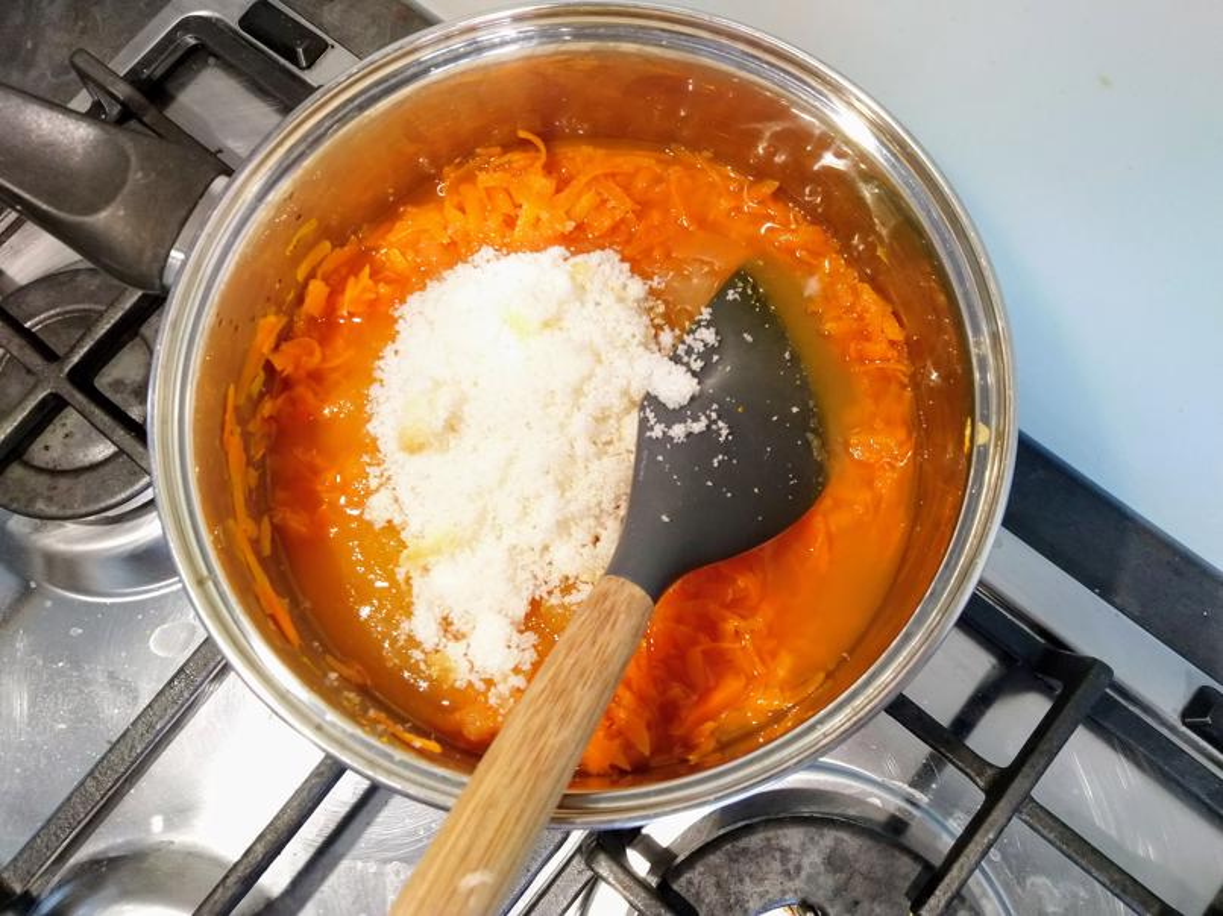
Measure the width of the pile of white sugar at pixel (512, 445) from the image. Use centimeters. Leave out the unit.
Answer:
6.8
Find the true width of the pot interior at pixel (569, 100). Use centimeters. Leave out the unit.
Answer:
19.2
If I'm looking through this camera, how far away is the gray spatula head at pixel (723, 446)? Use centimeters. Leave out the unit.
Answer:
34.7
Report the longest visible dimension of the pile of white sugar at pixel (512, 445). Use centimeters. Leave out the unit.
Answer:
11.2
